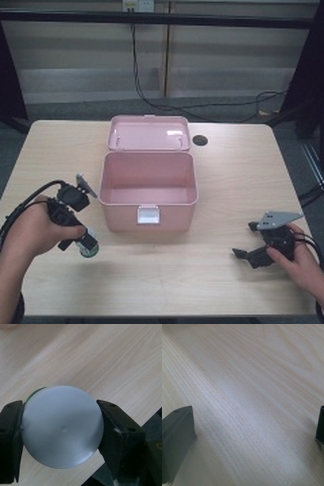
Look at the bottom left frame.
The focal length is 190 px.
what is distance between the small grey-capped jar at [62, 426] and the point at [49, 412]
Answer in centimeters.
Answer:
~0.8 centimeters
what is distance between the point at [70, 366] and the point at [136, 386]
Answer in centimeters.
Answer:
~9.1 centimeters
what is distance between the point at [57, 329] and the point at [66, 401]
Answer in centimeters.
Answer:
~14.9 centimeters
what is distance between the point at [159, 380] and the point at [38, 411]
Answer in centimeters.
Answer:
~22.2 centimeters
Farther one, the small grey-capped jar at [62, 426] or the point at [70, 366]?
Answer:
the point at [70, 366]
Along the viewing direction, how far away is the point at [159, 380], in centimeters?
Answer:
~26.3 centimeters
